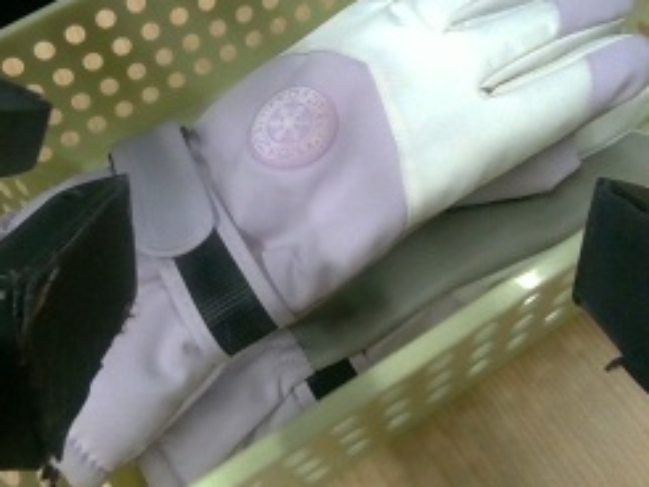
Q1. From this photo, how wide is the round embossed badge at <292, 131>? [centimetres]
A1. about 2.8 centimetres

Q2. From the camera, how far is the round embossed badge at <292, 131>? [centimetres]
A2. about 18.6 centimetres

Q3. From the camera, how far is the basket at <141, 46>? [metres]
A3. about 0.270 metres

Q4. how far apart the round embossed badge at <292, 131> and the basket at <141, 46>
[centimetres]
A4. about 12.0 centimetres

